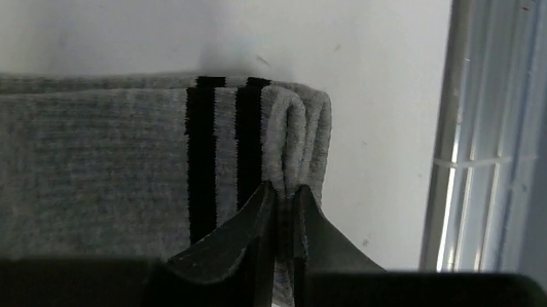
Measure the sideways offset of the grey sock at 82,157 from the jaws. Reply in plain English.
69 millimeters left or so.
